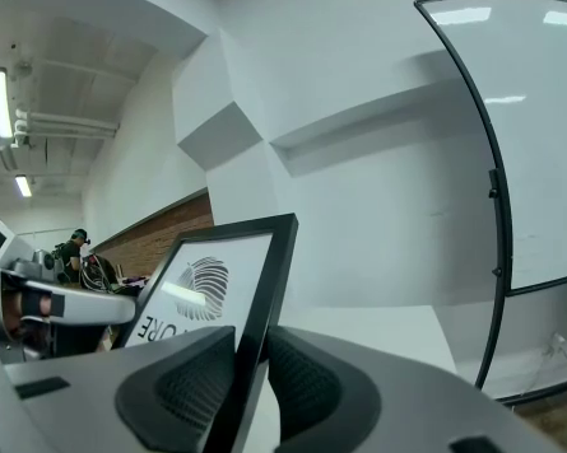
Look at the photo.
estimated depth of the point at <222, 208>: 38.2 in.
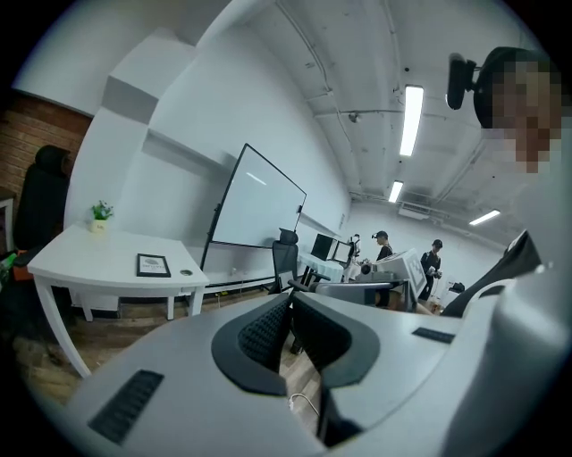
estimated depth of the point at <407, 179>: 113.9 in.
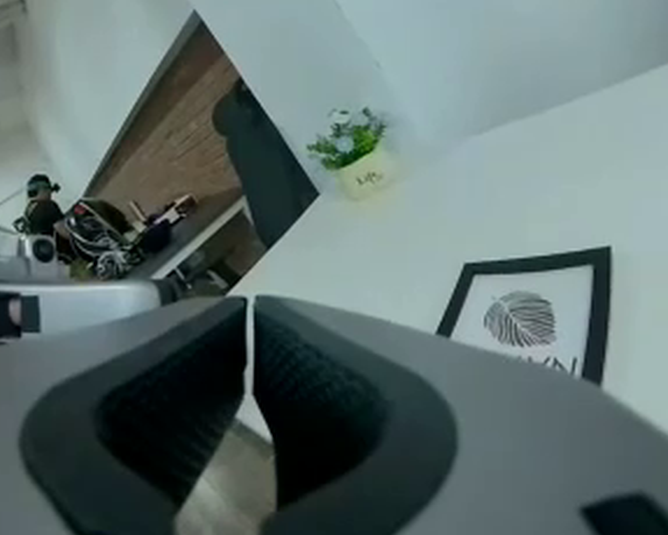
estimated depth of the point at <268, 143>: 42.5 in.
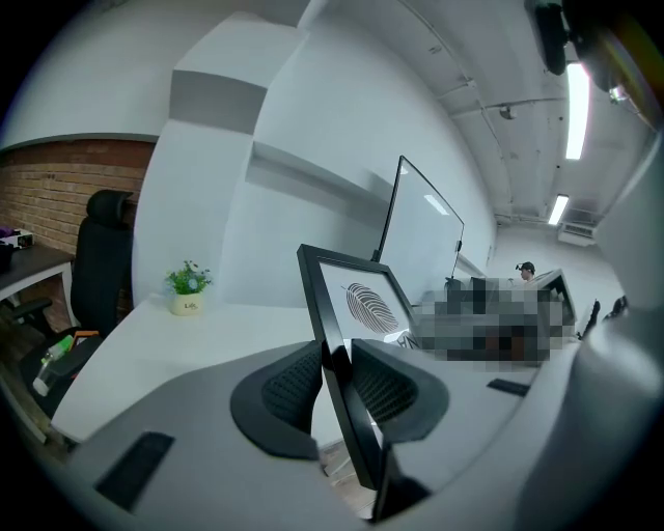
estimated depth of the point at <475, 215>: 83.1 in.
